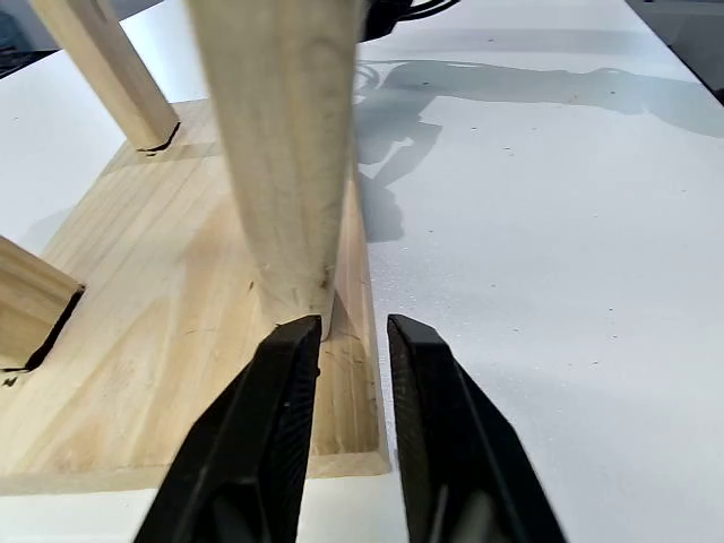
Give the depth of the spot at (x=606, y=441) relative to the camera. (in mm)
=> about 110 millimetres
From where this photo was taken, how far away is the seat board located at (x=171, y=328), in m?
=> about 0.132 metres
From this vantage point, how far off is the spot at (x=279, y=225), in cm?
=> about 7.9 centimetres
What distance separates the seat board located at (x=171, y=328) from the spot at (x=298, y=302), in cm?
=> about 5.8 centimetres
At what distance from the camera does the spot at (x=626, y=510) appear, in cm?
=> about 9.8 centimetres
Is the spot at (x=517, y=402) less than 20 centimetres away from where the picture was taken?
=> yes
